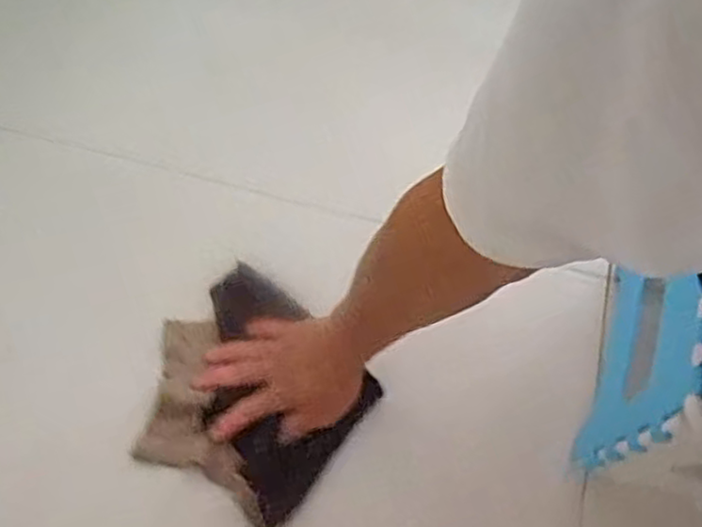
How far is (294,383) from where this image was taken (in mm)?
589

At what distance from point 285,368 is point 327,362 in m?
0.038

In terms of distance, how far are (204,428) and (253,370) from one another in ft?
0.207

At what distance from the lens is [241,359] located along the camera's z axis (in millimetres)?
604

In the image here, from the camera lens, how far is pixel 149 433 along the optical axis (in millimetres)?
590

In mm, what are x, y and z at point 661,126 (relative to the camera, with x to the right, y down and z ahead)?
(83, -37, 188)

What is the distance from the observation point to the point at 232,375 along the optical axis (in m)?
0.600

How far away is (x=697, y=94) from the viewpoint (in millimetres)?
176

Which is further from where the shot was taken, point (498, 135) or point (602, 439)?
point (602, 439)

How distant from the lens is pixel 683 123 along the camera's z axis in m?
0.183

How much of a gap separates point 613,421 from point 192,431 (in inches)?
13.52

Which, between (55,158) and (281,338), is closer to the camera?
(281,338)

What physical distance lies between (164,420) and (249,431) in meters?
0.075

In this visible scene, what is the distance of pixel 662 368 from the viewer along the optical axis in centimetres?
49.6

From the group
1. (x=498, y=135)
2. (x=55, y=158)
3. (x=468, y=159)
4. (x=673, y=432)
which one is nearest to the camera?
(x=498, y=135)

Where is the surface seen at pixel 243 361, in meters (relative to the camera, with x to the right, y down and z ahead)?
(-0.094, 0.085, 0.603)

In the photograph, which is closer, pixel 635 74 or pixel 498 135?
pixel 635 74

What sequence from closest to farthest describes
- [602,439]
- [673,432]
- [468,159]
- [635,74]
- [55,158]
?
[635,74], [468,159], [673,432], [602,439], [55,158]

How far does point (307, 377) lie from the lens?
586mm

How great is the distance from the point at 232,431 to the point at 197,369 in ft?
0.210

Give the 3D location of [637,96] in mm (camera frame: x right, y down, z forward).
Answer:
(76, -44, 187)

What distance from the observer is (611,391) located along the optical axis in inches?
22.92

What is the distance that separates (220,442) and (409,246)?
0.274 m
